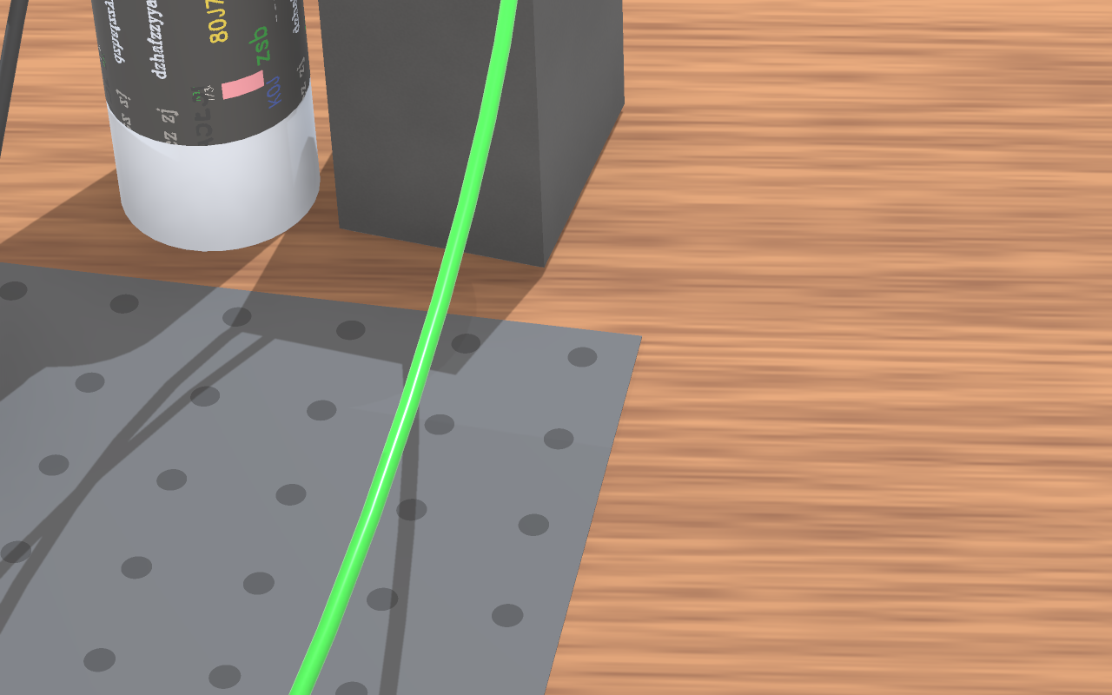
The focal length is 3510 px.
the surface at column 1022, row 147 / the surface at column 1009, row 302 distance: 2.8 inches
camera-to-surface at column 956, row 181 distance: 41.2 inches
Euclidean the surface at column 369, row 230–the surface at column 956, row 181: 6.9 inches
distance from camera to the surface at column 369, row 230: 40.6 inches
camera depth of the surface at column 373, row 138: 39.6 inches
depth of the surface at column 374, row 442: 38.2 inches
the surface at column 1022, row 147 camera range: 41.6 inches
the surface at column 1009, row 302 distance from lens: 39.6 inches
